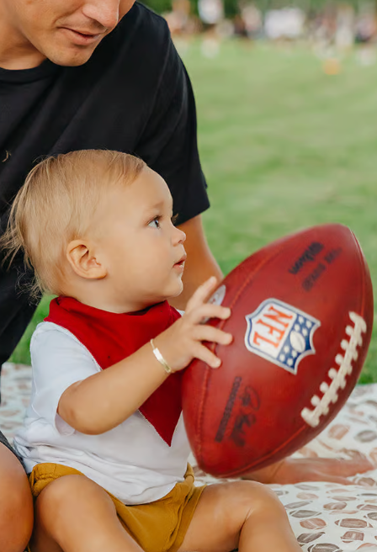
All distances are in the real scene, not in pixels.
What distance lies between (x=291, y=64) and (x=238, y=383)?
2098 centimetres

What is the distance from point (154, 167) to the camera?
112 inches

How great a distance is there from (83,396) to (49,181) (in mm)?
518

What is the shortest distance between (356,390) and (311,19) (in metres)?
43.4

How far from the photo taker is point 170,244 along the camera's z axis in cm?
230

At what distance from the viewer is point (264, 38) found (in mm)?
41759

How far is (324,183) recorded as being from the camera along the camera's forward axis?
9557 millimetres

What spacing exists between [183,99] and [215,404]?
108cm

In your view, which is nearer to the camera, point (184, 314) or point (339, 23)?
point (184, 314)

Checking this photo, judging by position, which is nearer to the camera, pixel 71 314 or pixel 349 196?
pixel 71 314

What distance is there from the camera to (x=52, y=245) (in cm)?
234

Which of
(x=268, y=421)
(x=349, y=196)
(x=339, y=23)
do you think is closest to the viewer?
(x=268, y=421)

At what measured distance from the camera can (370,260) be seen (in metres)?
6.54

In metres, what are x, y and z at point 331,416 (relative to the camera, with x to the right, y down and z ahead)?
(0.30, 0.29, 2.21)

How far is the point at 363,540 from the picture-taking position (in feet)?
8.11

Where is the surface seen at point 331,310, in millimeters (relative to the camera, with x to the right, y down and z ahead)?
(291, 70, 2132)

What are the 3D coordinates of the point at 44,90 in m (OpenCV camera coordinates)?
(-0.36, -0.46, 2.57)

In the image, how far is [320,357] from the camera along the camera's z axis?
6.89 feet

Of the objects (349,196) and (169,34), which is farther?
(349,196)

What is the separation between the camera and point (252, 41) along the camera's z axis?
34.1 meters

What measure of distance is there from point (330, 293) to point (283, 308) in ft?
0.37

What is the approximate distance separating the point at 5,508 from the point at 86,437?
0.24 meters

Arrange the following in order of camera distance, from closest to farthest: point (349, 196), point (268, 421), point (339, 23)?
point (268, 421)
point (349, 196)
point (339, 23)
